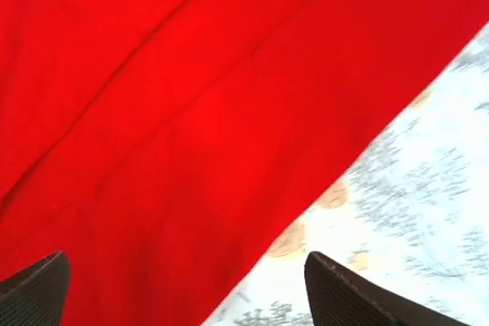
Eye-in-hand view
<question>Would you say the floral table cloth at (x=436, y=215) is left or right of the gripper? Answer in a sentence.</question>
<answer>Relative to the gripper, the floral table cloth at (x=436, y=215) is on the right.</answer>
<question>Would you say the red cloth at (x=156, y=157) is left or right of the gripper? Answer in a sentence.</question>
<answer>Relative to the gripper, the red cloth at (x=156, y=157) is on the left.</answer>
